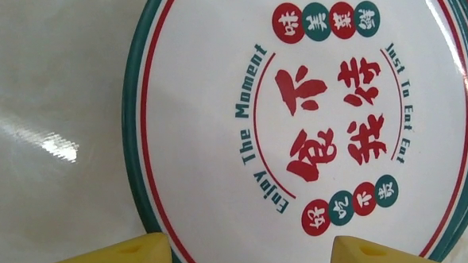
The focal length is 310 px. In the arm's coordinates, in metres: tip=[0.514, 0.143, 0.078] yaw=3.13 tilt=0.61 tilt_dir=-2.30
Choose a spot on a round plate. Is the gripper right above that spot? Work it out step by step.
Round plate: at (304, 98)
Spot straight below the gripper: (213, 219)
Offset right in the image ~ 0.044 m
Offset up in the image ~ 0.053 m
Image right, in the arm's axes = (cos(yaw), sin(yaw)) = (cos(3.13), sin(3.13)) = (-1.000, 0.012)
Image up, in the arm's axes = (-sin(yaw), cos(yaw)) = (-0.012, -1.000)
Move = offset right * image right + offset up * image up = 0.044 * (-1.000, 0.012) + 0.053 * (-0.012, -1.000) = (-0.045, -0.052) m
Goal = tip + move = (0.514, 0.143) + (-0.045, -0.052) = (0.469, 0.091) m
Length of the move = sqrt((-0.045)**2 + (-0.052)**2) = 0.069 m
Lined up (within 0.02 m)? 0.069 >= 0.02, so no
